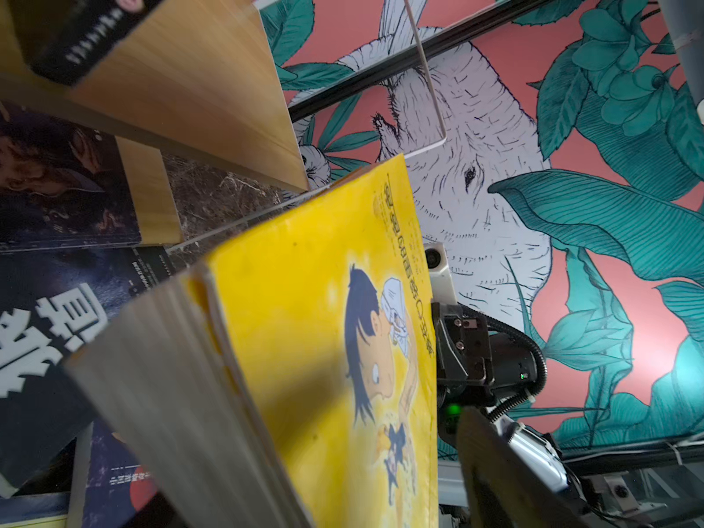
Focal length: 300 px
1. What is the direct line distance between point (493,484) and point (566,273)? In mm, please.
Approximately 803 mm
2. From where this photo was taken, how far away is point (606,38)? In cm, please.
Approximately 65.8 cm
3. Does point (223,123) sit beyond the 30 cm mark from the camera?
No
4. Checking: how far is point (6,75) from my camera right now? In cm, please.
Approximately 8.2 cm
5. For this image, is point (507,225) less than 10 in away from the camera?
No
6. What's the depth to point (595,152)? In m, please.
Approximately 0.677 m
